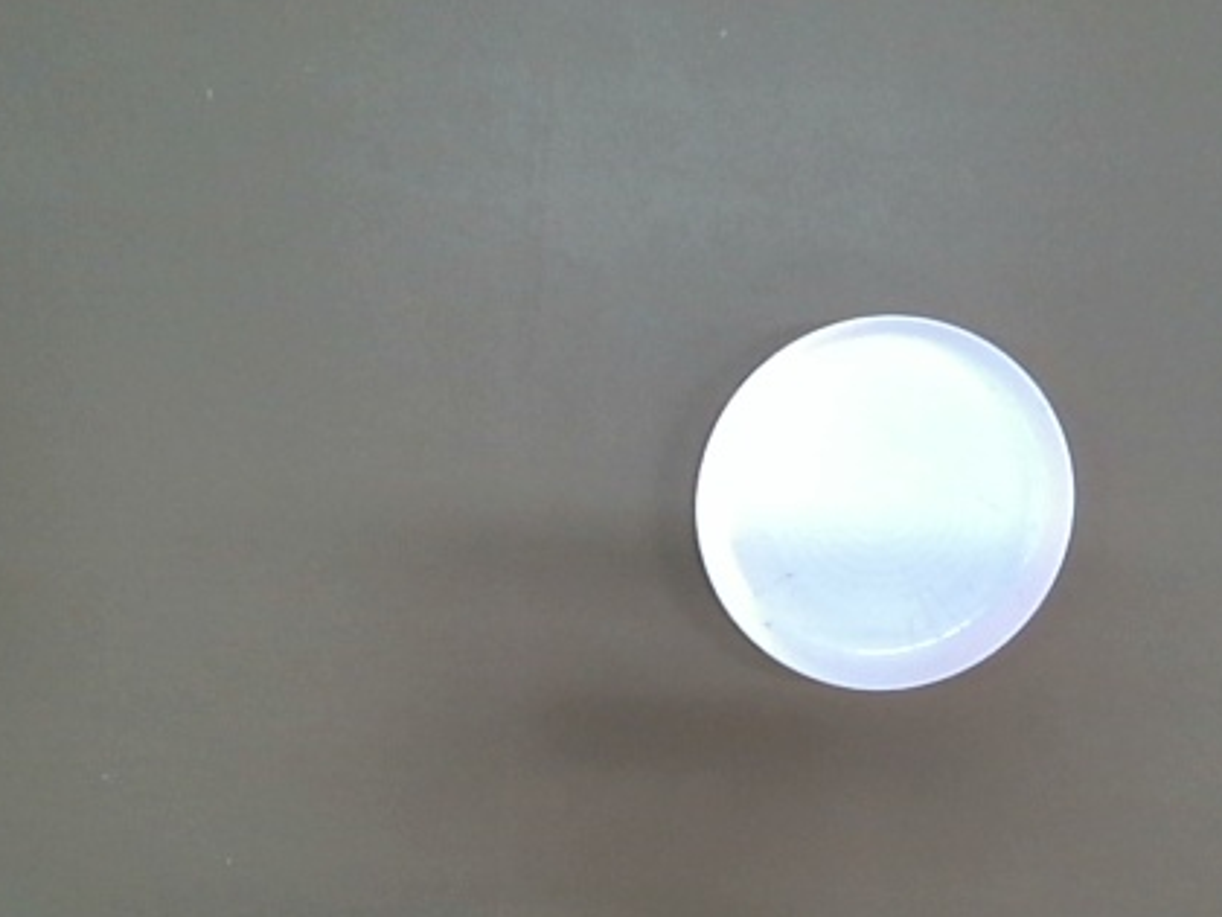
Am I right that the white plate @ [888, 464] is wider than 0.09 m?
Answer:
yes
